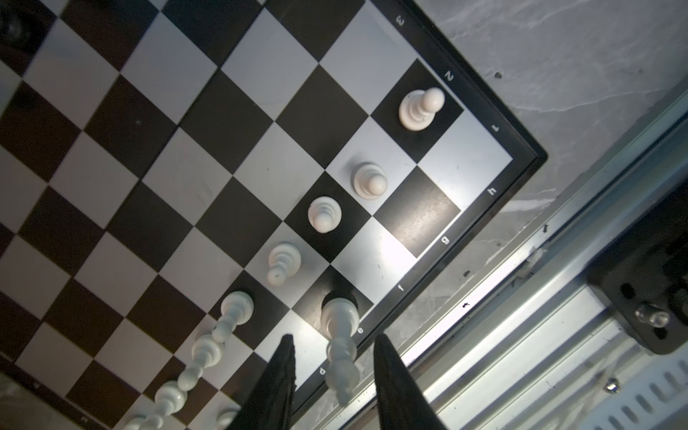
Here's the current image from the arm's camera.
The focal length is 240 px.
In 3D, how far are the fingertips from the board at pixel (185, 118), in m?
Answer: About 0.116 m
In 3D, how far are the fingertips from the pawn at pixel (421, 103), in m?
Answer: About 0.096 m
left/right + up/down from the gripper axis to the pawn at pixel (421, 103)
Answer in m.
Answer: Right by 0.035 m / up by 0.080 m
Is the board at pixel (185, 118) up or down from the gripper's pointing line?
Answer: Up
